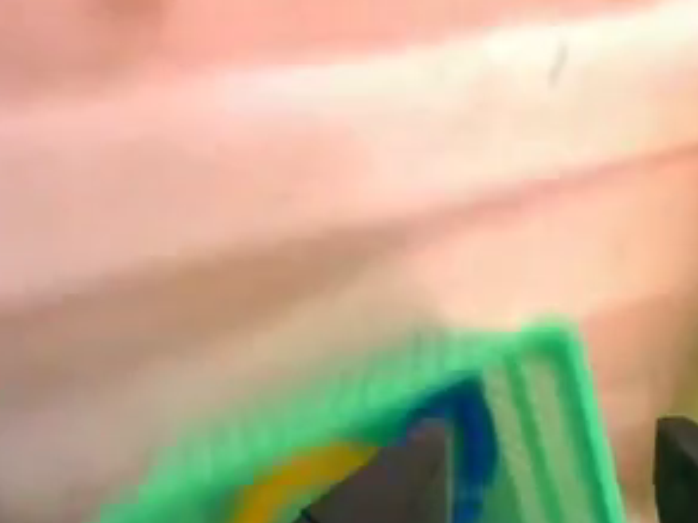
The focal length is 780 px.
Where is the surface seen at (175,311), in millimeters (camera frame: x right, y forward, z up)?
(-43, 211, -13)

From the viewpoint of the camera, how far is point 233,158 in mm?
207

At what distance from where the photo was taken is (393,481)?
0.082 meters

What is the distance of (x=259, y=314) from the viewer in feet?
0.708

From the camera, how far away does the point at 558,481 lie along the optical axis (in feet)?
0.675

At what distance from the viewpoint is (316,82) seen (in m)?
0.208

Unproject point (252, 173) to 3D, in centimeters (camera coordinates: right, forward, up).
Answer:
(-2.4, 20.8, 2.2)

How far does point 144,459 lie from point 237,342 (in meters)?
0.040

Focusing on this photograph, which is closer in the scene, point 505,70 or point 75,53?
point 75,53

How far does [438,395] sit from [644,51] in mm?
121

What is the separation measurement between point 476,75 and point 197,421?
0.401 feet

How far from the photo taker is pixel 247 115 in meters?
0.206

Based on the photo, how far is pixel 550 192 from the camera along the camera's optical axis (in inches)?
8.99

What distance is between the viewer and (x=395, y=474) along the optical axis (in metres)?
0.084

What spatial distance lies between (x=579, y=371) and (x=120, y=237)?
0.384 ft

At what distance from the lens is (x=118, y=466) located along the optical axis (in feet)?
0.704

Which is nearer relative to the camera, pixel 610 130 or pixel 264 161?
pixel 264 161

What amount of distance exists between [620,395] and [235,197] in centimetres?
13.9

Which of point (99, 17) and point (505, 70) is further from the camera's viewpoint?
point (505, 70)

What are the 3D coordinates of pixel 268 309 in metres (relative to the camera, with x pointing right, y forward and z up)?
(-0.021, 0.216, -0.013)
